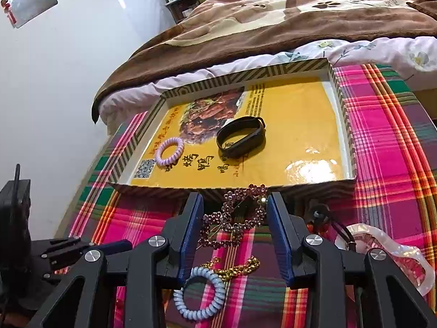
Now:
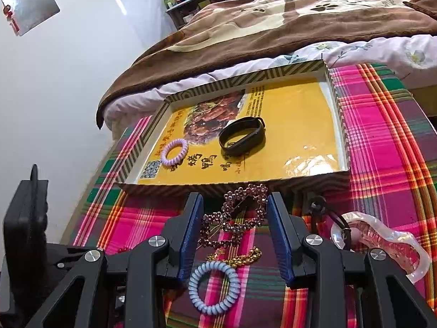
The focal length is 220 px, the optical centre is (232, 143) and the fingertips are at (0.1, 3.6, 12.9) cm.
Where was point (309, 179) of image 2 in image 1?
[313, 187]
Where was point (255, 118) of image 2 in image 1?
[255, 118]
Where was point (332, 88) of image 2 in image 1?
[336, 89]
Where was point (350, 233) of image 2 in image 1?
[355, 246]
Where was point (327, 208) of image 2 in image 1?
[331, 217]
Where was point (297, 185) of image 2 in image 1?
[299, 193]
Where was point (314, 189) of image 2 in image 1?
[317, 196]
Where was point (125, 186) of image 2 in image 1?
[118, 187]
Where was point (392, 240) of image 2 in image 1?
[397, 255]
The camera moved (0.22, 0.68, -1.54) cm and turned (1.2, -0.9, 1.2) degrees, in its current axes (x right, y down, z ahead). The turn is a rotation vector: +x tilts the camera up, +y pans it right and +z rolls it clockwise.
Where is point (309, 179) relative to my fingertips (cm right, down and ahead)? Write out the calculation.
Match in image 1: (313, 187)
Lens distortion: small
With the camera's turn undone = (313, 187) rotated by (-1.2, 0.9, -1.2) degrees = (318, 190)
Disparity in y = 190 − 179 = 11 px
Pixels from centre = 190 − 143 = 47 px
Depth = (focal length × move down − pixels from centre × move ahead) ÷ disparity = (220 × 0.68 − 47 × (-1.54)) ÷ 11 = (149.6 − (-72.38)) ÷ 11 = 221.98 ÷ 11 = 20.2 cm
Right of the camera ≈ 7.5 cm
Down from the camera ≈ 3.5 cm
Offset = (right, down, depth) − fingertips = (7.5, 3.5, 20.2) − (0.1, 3.6, 12.9) = (7.4, -0.1, 7.3) cm
Between the fingers? no
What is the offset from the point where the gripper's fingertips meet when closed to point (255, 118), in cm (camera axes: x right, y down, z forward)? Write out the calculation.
Match in image 1: (255, 118)
Lens distortion: small
With the camera's turn undone = (255, 118) rotated by (-1.2, 0.9, -1.2) degrees = (258, 122)
Disparity in y = 122 − 118 = 4 px, too small to triangulate
Depth by eye ≈ 30.1 cm
Right of the camera = (x − centre x) × depth ÷ focal length = (255 − 232) × 30.1 ÷ 220 = 3.1 cm
Down from the camera = (y − centre y) × depth ÷ focal length = (118 − 143) × 30.1 ÷ 220 = -3.4 cm
Offset = (right, down, depth) − fingertips = (3.1, -3.4, 30.1) − (0.1, 3.6, 12.9) = (3.0, -7.0, 17.2) cm
Between the fingers? no
